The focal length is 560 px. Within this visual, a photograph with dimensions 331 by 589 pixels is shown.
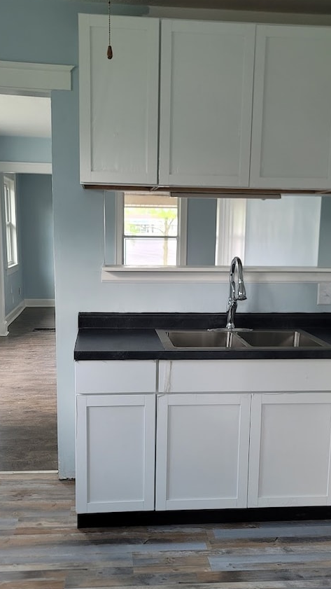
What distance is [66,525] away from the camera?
8.38ft

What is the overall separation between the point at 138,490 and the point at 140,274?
3.56 feet

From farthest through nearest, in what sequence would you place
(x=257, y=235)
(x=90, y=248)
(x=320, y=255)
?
(x=257, y=235) > (x=320, y=255) > (x=90, y=248)

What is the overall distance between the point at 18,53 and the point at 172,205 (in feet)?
12.1

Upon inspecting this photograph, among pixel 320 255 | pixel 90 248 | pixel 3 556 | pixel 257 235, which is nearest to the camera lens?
pixel 3 556

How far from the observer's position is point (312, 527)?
102 inches

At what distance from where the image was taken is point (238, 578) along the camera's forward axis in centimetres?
218

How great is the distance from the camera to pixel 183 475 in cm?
253

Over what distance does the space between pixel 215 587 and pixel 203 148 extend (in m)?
1.90

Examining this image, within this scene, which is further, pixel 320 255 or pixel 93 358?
pixel 320 255

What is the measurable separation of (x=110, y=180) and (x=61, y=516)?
1618 millimetres

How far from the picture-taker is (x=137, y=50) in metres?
2.57

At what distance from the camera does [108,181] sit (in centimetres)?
262

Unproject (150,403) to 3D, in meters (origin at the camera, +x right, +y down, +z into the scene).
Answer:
(-0.07, 0.49, 2.47)

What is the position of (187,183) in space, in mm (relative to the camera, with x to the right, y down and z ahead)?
(106, -522, 2665)

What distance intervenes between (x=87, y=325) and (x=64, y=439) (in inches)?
25.5

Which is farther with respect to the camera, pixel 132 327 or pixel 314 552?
pixel 132 327

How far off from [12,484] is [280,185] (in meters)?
2.09

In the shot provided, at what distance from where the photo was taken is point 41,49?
2.80 meters

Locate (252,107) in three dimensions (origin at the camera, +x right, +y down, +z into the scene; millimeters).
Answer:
(409, -872, 2647)

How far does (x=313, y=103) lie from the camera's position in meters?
2.68

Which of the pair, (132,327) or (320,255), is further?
(320,255)

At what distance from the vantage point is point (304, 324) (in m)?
3.06
